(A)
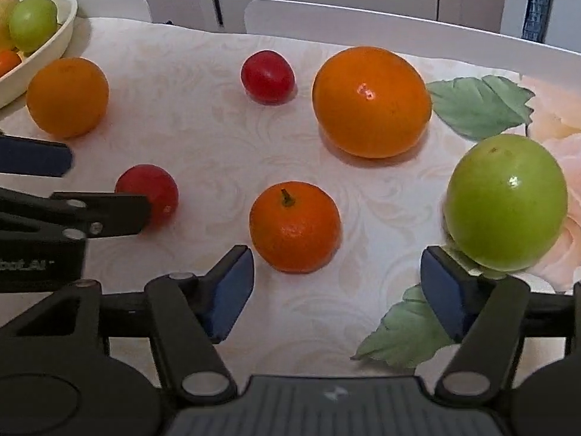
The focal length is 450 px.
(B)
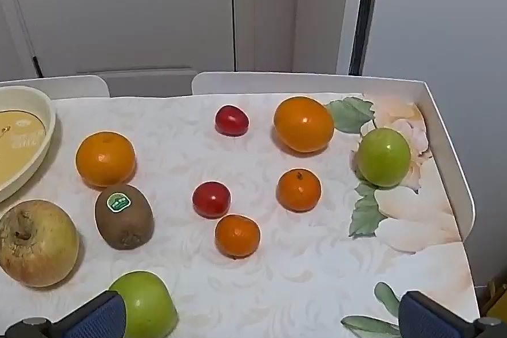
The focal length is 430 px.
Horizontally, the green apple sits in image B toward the left.
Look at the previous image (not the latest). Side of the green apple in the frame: right.
